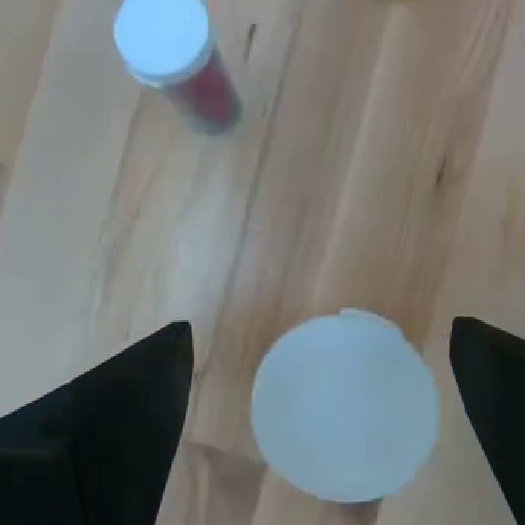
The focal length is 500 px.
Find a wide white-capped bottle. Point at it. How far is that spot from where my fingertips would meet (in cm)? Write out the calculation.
Where the fingertips would meet: pixel (318, 342), depth ≈ 11.0 cm
Wide white-capped bottle: pixel (345, 408), depth ≈ 11.9 cm
Forward = object depth − fingertip depth = 11.9 − 11.0 = 0.9 cm
Right of the fingertips ≈ 0.7 cm
Down from the fingertips ≈ 1.8 cm
Straight-line distance = √(forward² + right² + down²) = √(0.9² + 0.7² + 1.8²) = 2.1 cm
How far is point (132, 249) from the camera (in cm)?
19.6
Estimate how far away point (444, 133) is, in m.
0.185
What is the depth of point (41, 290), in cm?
20.0
